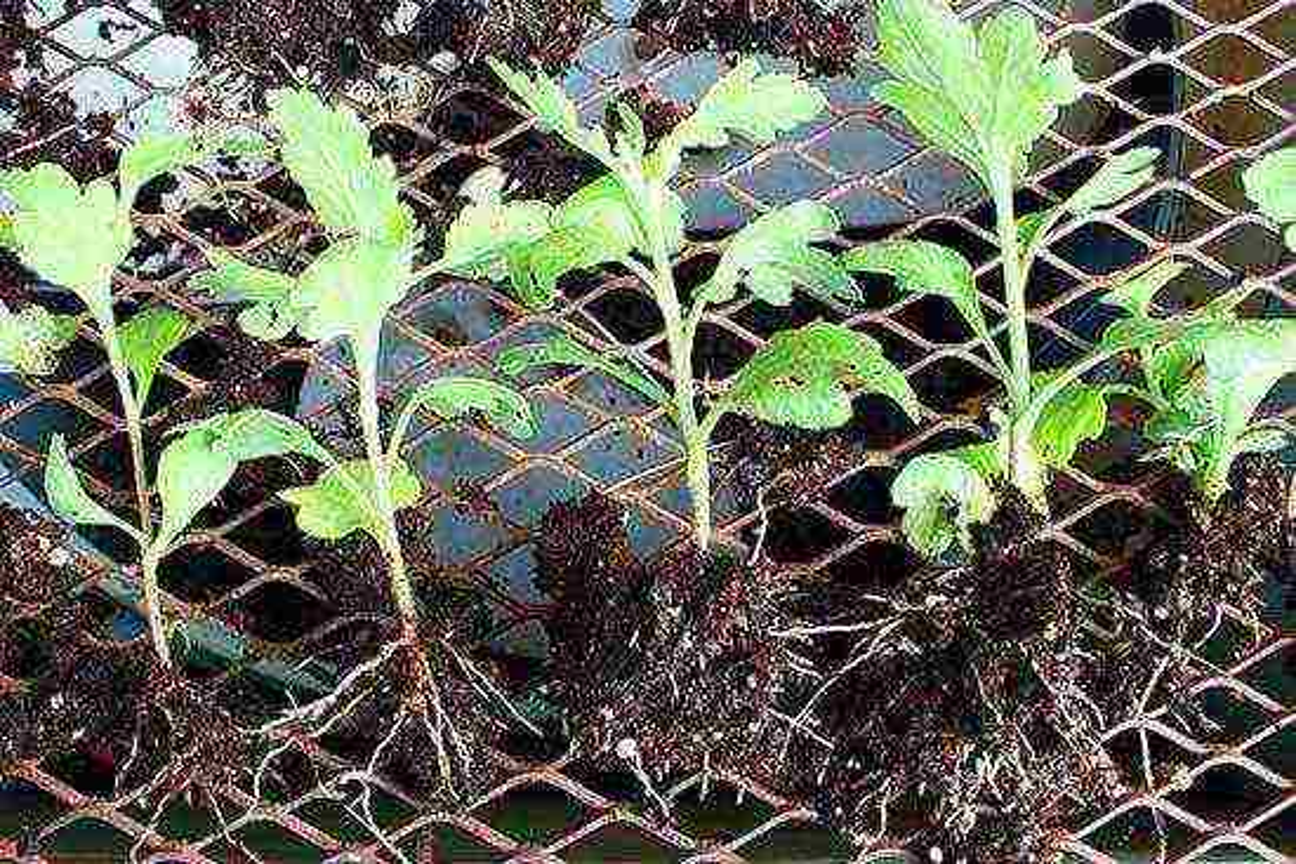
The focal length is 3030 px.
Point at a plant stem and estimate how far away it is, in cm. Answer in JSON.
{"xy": [679, 373], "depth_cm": 47.0}
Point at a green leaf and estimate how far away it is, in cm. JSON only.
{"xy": [814, 377], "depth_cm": 46.4}
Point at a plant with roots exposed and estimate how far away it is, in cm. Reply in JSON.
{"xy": [373, 479], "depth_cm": 46.6}
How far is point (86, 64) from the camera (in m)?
0.51
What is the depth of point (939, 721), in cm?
46.5
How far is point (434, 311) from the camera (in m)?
0.52
